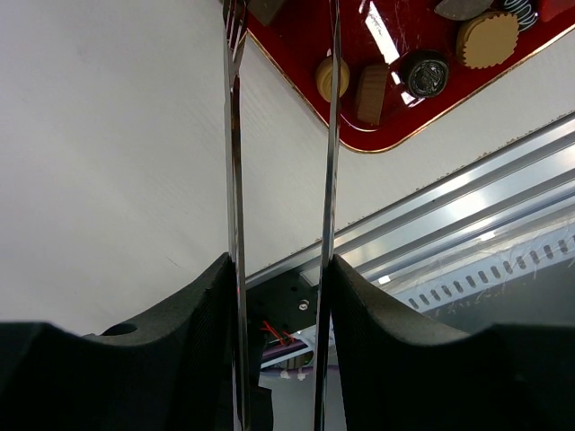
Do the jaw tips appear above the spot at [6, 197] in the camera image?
No.

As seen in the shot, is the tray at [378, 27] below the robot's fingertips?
No.

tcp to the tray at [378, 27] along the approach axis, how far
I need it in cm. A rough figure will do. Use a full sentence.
The remaining forward travel before the fingers are even with the tray at [378, 27] is 14 centimetres.

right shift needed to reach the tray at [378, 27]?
Yes.

